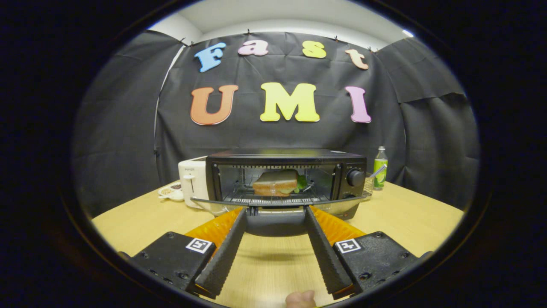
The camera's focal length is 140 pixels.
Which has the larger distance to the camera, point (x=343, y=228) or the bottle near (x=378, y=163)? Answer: The bottle near (x=378, y=163).
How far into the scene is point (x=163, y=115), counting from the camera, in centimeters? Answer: Approximately 68.0 centimeters.
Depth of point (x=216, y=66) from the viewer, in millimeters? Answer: Estimated at 735 millimeters.
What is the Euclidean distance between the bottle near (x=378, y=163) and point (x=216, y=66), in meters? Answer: My estimate is 1.213 meters.
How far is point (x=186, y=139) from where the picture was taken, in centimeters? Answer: About 72.2 centimeters.
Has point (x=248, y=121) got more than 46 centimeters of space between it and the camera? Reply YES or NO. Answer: YES.
